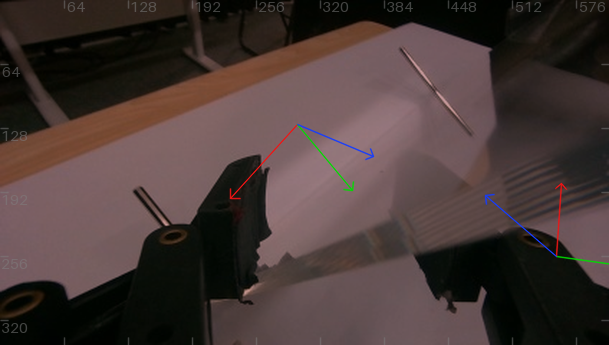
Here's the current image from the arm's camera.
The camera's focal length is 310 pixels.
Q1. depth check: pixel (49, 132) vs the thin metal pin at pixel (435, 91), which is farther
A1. The thin metal pin at pixel (435, 91).

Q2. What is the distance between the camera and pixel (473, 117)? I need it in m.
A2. 0.349 m.

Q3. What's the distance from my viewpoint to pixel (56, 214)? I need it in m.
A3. 0.208 m.

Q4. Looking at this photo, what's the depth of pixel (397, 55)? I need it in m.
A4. 0.458 m.

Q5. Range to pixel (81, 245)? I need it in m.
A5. 0.194 m.

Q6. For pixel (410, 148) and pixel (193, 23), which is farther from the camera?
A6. Pixel (193, 23).

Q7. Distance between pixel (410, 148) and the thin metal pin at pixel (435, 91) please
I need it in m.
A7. 0.131 m.

